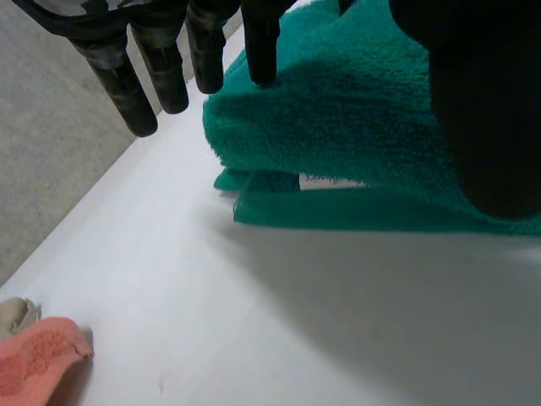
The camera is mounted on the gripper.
The point at (205,315) has a depth from the camera of 176mm.
The camera's distance to the point at (22,381) comes out to 211mm.
As far as I can tell, the point at (110,283) is 267mm from the camera.
